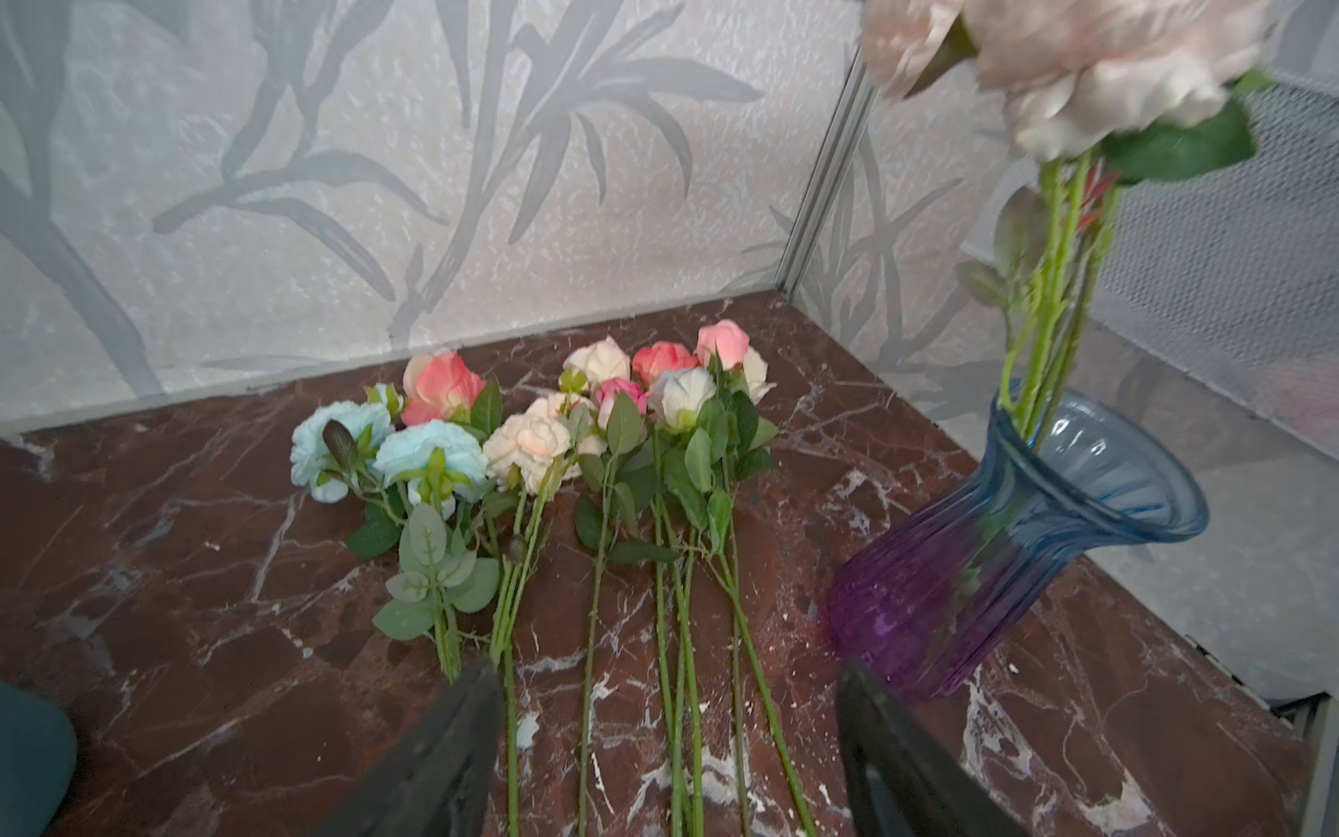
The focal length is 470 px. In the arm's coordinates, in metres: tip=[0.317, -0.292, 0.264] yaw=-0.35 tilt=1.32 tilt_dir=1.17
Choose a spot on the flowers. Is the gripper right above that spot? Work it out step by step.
Flowers: at (528, 441)
Where the gripper would land: below the image
Error right in the image ≈ -0.072 m
Error up in the image ≈ 0.242 m
Image right, in the arm's axes = (cos(yaw), sin(yaw)) = (cos(-0.35), sin(-0.35)) = (0.939, -0.343)
Image up, in the arm's axes = (-sin(yaw), cos(yaw)) = (0.343, 0.939)
Move = error right * image right + error up * image up = -0.072 * (0.939, -0.343) + 0.242 * (0.343, 0.939) = (0.015, 0.252) m
New position = tip + move = (0.317, -0.292) + (0.015, 0.252) = (0.332, -0.040) m
Length of the move = sqrt(0.015^2 + 0.252^2) = 0.252 m
Lined up (within 0.02 m)? 0.252 >= 0.02, so no
